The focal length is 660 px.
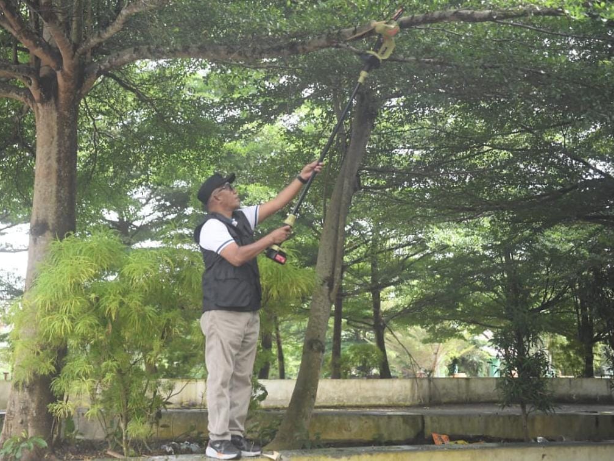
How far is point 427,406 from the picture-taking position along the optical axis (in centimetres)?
1705

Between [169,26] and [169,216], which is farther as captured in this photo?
[169,216]

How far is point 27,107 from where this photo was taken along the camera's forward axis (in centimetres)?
921

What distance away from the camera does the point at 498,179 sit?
10711 mm

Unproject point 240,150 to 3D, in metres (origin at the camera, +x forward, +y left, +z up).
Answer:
(16.72, 1.68, 2.01)

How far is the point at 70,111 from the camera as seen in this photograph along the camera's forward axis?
796cm

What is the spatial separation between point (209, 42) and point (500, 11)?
3.09m

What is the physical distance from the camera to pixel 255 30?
7.09 meters

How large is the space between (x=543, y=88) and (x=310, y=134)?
5.13 meters

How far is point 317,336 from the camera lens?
8.50 meters

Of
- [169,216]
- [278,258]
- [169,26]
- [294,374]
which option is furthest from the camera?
[294,374]

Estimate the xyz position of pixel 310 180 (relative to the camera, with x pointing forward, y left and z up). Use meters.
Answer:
(5.62, -0.03, 0.42)

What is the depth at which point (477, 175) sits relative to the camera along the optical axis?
10.8 meters

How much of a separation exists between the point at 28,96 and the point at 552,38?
6.38m

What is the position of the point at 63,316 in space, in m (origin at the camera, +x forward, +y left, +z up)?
(6.07, 2.24, -0.79)

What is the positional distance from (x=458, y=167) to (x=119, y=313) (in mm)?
6590

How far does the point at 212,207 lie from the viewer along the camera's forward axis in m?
5.79

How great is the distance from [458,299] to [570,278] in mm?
6033

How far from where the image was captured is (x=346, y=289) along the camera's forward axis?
18.8 meters

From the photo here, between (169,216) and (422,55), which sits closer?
(422,55)

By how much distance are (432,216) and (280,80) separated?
390 centimetres

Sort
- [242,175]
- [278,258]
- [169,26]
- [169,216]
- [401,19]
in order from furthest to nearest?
[169,216] > [242,175] > [169,26] > [401,19] > [278,258]

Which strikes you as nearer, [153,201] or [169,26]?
[169,26]
